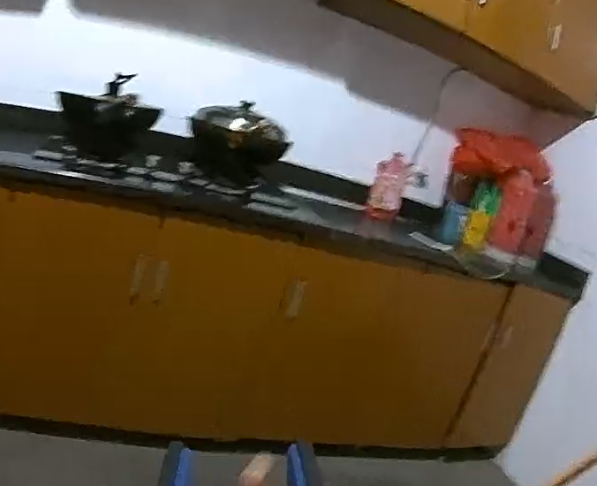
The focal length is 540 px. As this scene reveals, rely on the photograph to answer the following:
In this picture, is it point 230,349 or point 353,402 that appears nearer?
point 230,349

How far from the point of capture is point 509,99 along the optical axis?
88.45 inches

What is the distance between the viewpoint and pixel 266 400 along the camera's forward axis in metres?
1.574

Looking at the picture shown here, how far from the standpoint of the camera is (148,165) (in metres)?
1.470

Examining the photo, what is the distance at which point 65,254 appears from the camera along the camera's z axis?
1.252 meters

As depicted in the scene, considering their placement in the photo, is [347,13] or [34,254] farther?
[347,13]

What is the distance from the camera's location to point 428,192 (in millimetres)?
2218

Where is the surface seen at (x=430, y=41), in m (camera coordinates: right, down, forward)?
(0.497, -0.758, 1.888)

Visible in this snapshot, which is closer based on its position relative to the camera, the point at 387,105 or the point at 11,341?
the point at 11,341

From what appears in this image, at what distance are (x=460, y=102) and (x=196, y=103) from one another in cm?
108.7

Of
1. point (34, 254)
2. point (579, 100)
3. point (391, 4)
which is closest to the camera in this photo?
point (34, 254)

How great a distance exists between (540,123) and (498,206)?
58.6 centimetres

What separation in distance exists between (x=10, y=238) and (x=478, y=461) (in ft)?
6.267

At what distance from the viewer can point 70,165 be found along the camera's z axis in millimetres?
1287

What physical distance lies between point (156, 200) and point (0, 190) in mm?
387

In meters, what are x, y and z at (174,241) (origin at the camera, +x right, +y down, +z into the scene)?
(-0.310, -0.006, 1.342)

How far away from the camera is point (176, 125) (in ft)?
5.929

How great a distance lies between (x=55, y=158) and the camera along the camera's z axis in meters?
1.319

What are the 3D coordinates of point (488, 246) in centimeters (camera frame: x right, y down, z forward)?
(73.1, -0.2, 200.1)

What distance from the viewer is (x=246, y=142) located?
1.539 meters

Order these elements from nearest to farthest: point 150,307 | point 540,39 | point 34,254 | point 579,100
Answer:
point 34,254 < point 150,307 < point 540,39 < point 579,100

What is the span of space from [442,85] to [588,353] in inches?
46.59

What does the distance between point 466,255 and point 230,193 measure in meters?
0.825
